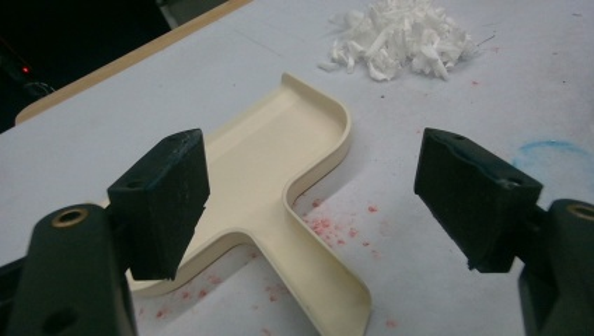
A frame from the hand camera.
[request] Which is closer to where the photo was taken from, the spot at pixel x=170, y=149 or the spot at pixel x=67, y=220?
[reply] the spot at pixel x=67, y=220
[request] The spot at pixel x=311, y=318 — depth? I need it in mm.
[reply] 136 mm
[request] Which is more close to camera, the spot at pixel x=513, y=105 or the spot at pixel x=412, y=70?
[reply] the spot at pixel x=513, y=105
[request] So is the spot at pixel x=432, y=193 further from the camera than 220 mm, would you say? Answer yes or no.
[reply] no
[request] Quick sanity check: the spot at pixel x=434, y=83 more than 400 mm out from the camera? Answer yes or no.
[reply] no
